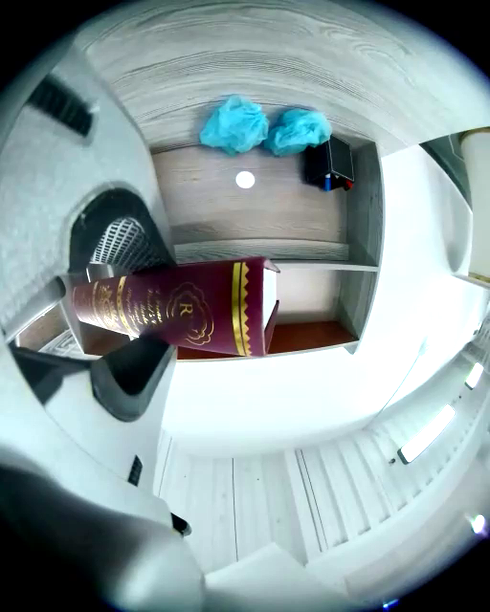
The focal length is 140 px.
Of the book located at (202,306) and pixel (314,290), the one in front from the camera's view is the book located at (202,306).
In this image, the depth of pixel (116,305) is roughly 3.0 in.
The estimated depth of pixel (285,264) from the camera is 10.1 in.
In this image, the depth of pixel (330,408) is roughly 29.4 in.
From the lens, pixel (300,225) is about 13.6 in away.
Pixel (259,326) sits 2.2 in from the camera.
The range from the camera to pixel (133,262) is 2.7 in.
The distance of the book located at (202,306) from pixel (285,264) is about 9.1 in.
